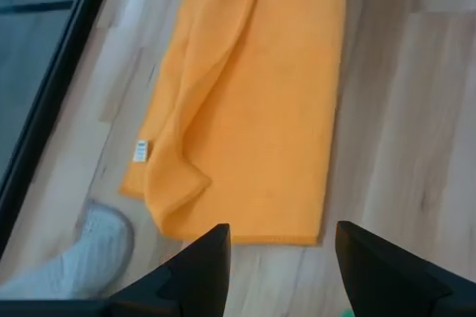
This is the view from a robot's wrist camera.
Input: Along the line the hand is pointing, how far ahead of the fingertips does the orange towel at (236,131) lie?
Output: 6.6 in
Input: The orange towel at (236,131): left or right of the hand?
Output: left
